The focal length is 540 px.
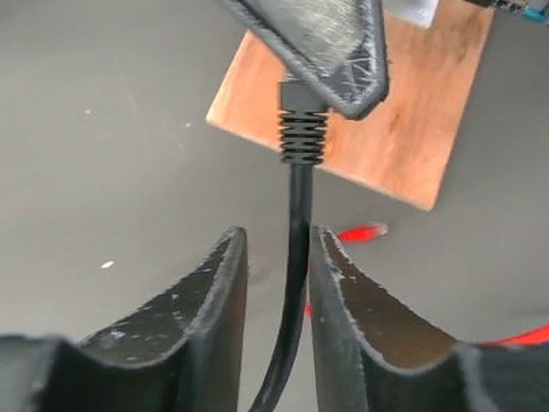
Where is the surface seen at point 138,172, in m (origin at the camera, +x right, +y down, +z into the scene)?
(-0.122, -0.030, 0.482)

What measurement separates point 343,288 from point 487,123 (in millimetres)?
462

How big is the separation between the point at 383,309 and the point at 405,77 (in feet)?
1.47

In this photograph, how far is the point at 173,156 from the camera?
1.598 feet

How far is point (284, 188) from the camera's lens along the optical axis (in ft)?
1.60

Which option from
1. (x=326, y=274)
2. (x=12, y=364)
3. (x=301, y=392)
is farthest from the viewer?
(x=301, y=392)

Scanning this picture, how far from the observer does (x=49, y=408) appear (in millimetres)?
35

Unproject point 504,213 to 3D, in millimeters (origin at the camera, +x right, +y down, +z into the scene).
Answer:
(217, 7, 496)

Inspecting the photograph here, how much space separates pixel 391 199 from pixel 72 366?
18.50 inches

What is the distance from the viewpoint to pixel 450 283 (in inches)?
18.96

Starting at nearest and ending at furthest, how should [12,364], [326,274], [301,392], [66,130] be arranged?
[12,364] < [326,274] < [301,392] < [66,130]

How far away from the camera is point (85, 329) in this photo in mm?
456

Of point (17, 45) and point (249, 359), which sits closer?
point (249, 359)

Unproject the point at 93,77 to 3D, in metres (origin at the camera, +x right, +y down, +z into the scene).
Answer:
(-0.169, -0.121, 0.497)

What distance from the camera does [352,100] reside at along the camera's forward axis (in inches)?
5.16

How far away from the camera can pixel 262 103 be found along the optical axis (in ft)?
1.61

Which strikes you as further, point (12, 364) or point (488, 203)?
point (488, 203)

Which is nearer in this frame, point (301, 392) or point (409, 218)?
point (301, 392)

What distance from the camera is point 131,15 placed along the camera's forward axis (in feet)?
1.67

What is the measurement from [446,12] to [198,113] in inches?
10.56

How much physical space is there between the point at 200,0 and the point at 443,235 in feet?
1.07

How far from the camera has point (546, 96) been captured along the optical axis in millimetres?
522
